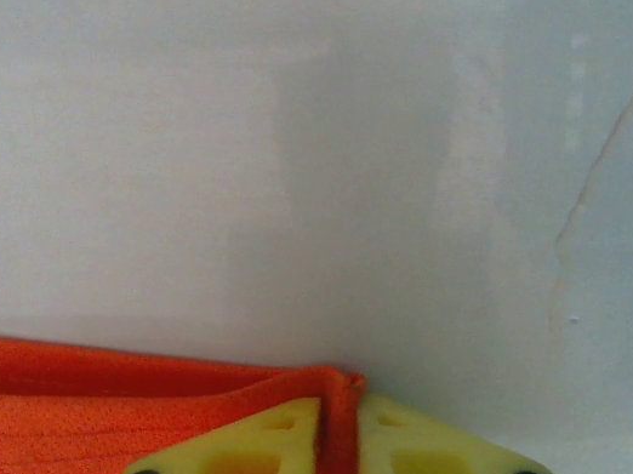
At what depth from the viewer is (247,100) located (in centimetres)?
7.6

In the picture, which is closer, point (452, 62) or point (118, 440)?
point (452, 62)

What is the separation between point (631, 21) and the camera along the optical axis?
69 millimetres

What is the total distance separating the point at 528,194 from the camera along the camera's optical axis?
0.250ft

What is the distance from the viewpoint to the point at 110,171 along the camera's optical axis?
81 millimetres

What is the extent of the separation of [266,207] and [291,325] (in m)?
0.022

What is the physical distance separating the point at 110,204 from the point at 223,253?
2.1 cm

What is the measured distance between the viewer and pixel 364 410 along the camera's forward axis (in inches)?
3.24

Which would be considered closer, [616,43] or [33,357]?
[616,43]

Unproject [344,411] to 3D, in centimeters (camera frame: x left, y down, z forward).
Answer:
(-0.5, 3.1, 8.5)

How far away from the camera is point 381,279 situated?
0.082 metres

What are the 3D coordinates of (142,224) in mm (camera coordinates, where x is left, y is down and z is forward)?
(30, -2, 83)

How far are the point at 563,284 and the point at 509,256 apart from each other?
1.1cm

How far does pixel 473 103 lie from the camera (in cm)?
7.4

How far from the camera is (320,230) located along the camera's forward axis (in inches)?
3.18

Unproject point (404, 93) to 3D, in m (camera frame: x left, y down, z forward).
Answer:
(-0.014, -0.022, 0.074)

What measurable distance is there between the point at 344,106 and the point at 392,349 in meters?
0.043

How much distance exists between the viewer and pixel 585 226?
0.077 meters

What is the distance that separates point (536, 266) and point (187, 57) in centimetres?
6.6
